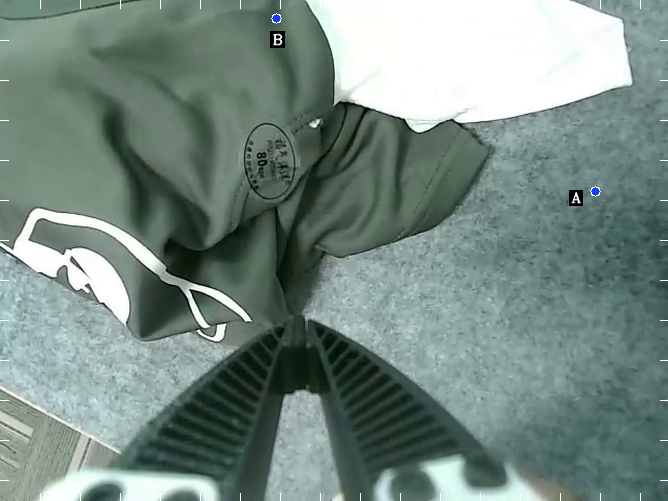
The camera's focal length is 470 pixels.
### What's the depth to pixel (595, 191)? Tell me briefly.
Looks like 228 millimetres.

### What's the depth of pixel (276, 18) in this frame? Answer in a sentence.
It's roughly 197 millimetres from the lens.

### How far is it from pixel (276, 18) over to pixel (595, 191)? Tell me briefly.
168 millimetres

